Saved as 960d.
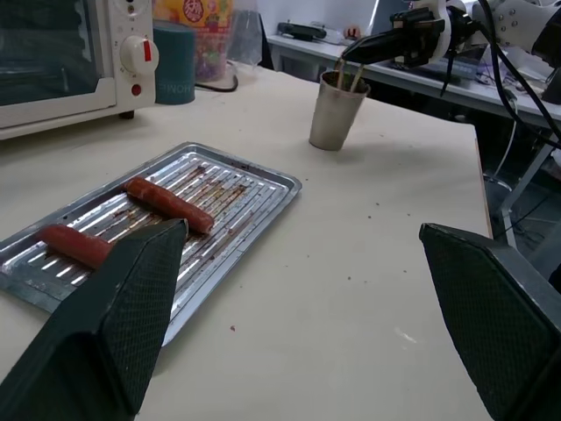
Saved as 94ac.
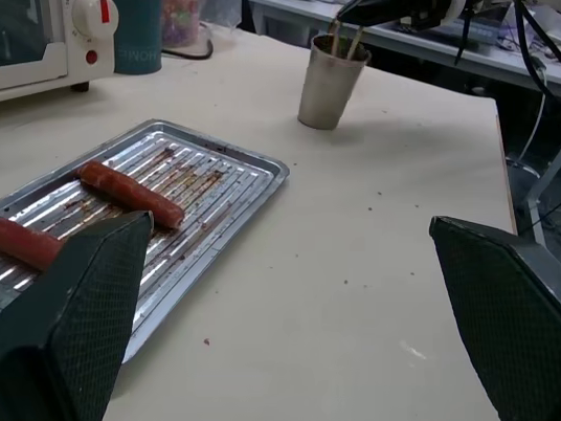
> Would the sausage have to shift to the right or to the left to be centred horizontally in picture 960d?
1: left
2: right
2
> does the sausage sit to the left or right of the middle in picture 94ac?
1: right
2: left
2
